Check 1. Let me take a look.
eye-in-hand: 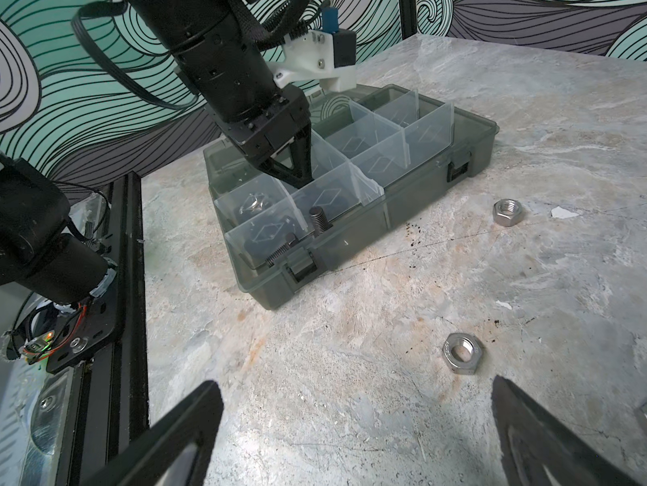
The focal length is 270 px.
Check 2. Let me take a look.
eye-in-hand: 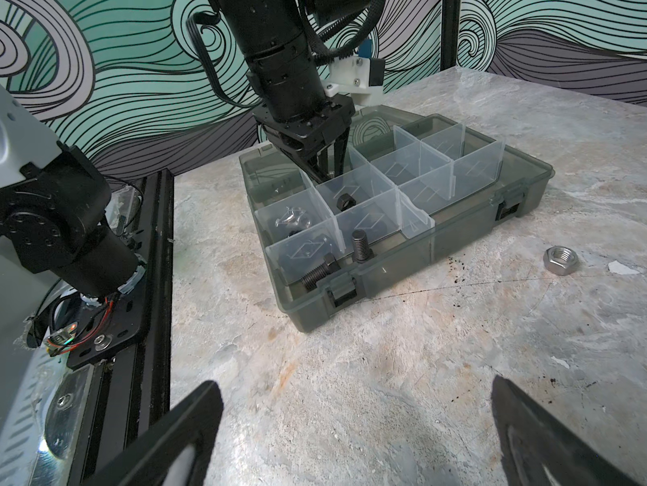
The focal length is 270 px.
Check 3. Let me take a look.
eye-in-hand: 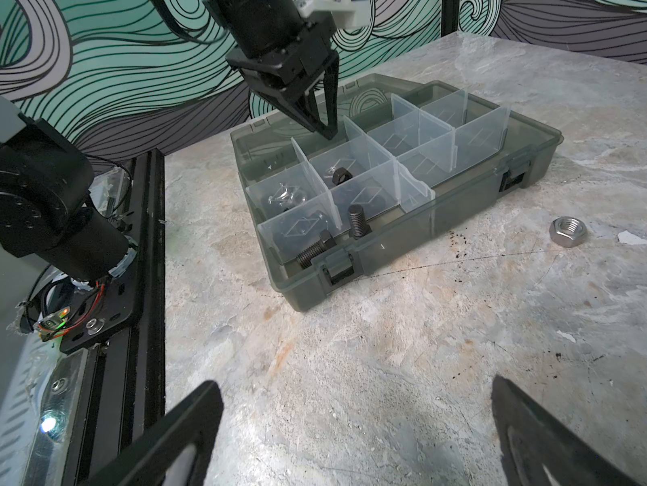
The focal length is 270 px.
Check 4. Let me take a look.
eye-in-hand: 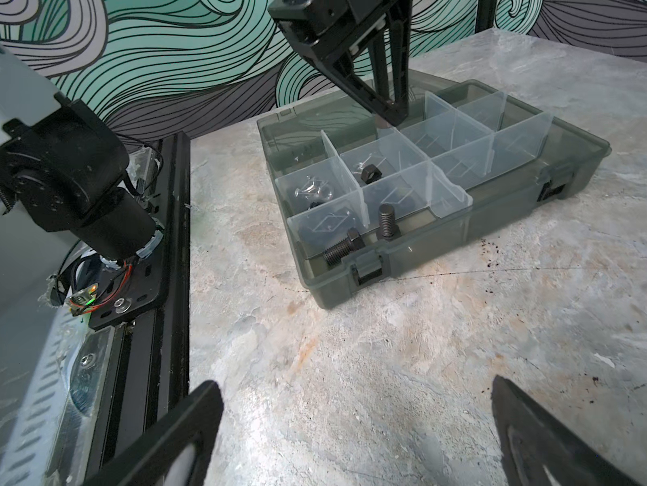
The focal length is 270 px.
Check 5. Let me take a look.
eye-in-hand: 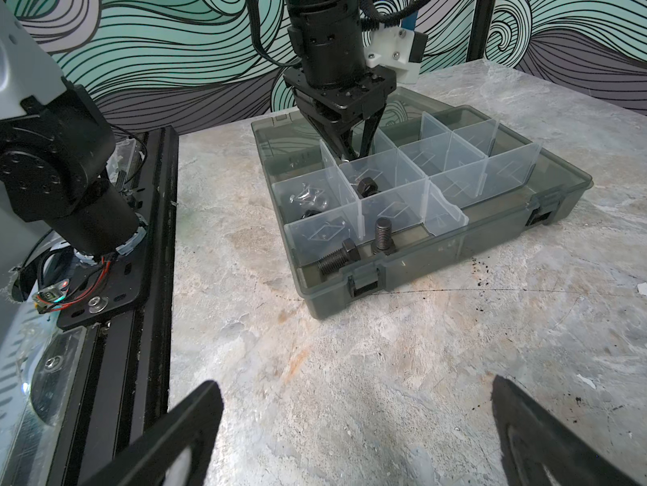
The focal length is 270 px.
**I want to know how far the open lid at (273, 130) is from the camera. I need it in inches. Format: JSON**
{"result_in": 19.4}

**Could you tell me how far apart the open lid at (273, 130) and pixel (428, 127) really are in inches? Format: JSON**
{"result_in": 10.7}

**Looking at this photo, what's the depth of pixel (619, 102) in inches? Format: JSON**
{"result_in": 16.3}

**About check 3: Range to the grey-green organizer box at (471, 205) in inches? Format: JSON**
{"result_in": 9.7}

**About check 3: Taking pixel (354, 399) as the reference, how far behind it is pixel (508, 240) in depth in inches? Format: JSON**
{"result_in": 1.6}

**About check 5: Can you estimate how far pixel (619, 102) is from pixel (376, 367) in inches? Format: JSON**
{"result_in": 23.9}

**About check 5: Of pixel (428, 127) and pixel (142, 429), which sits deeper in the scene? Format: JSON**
{"result": "pixel (428, 127)"}

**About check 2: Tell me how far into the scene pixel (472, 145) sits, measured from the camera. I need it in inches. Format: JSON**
{"result_in": 13.4}

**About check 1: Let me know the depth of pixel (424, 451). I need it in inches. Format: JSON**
{"result_in": 6.6}

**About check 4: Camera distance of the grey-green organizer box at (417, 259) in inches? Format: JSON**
{"result_in": 9.4}

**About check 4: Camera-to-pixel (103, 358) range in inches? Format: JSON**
{"result_in": 10.8}

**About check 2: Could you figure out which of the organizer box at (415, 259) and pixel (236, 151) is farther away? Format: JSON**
{"result": "pixel (236, 151)"}

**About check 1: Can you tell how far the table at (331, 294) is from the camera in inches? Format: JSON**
{"result_in": 10.3}

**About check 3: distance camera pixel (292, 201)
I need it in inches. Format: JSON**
{"result_in": 12.6}

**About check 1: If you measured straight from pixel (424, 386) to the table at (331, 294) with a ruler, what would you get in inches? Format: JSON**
{"result_in": 4.3}

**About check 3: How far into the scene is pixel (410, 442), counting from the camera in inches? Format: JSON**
{"result_in": 6.7}

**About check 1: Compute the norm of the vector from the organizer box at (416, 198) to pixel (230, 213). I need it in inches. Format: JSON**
{"result_in": 8.4}

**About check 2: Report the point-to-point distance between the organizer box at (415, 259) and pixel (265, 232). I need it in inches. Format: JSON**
{"result_in": 6.5}

